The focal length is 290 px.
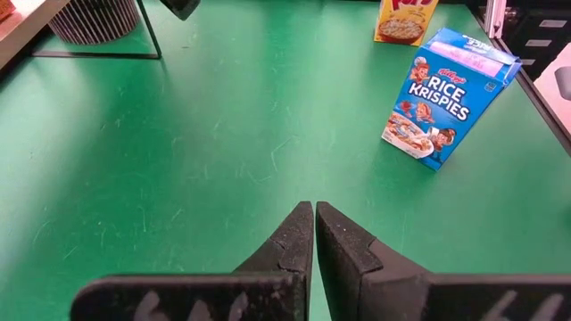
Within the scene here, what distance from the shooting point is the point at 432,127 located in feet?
0.927

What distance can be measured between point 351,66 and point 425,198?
22.2 cm

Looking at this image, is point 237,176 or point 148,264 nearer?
point 148,264

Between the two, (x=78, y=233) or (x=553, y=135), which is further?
(x=553, y=135)

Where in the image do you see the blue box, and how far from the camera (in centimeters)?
(451, 99), 25.3 centimeters

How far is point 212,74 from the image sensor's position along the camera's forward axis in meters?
0.403

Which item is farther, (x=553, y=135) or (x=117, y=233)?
(x=553, y=135)

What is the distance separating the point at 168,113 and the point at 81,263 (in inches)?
7.38

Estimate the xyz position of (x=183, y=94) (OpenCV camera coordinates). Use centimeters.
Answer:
(-13.8, -9.0, 37.9)

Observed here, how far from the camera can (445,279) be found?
35 mm

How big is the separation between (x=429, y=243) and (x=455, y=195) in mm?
66

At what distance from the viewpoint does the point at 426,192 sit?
11.76 inches

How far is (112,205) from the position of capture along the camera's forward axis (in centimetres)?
28.3

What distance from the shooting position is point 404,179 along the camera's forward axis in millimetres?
307

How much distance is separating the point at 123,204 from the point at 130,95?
0.541 ft

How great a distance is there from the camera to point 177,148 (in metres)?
0.326

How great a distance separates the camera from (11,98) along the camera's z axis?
0.371 metres

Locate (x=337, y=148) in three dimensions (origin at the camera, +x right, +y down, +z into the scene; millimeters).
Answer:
(56, -17, 330)
